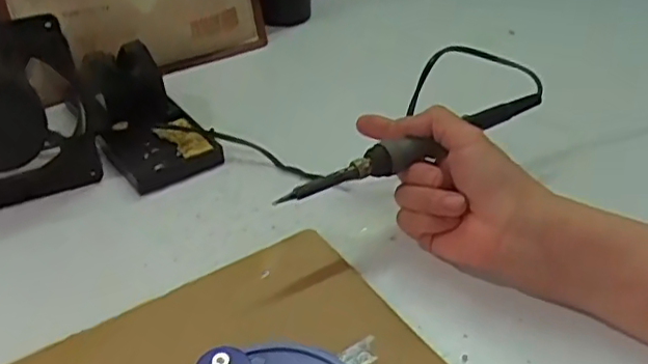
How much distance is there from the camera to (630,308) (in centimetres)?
35.2

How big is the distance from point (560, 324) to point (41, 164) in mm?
389

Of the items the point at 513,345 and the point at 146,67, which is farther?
the point at 146,67

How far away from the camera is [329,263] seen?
1.294 feet

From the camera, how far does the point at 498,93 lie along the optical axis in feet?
1.727

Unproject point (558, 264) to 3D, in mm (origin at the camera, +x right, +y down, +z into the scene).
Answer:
(133, 47, 358)

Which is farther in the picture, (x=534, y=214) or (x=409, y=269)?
(x=409, y=269)

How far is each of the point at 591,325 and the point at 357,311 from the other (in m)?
0.134

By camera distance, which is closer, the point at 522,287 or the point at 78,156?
the point at 522,287

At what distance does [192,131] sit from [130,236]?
0.109 meters

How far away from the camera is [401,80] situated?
0.786m

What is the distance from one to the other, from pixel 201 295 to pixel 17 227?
0.544 feet

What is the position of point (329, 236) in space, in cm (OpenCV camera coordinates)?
(0.4, 3.7, 42.8)

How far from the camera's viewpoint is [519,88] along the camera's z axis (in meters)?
0.500

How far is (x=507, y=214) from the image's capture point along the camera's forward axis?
14.25 inches

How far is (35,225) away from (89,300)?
8.4cm

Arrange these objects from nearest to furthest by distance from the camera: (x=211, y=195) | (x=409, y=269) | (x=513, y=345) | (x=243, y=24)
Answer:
1. (x=513, y=345)
2. (x=409, y=269)
3. (x=211, y=195)
4. (x=243, y=24)

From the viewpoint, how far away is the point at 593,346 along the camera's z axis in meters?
0.354

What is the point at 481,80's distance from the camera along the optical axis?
520 millimetres

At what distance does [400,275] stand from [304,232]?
0.223 ft

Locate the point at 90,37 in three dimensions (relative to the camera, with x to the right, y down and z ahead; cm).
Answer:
(-20.6, -12.7, 55.8)

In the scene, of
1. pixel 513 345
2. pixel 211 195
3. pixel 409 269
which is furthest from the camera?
pixel 211 195

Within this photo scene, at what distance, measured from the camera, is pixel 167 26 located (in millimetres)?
583
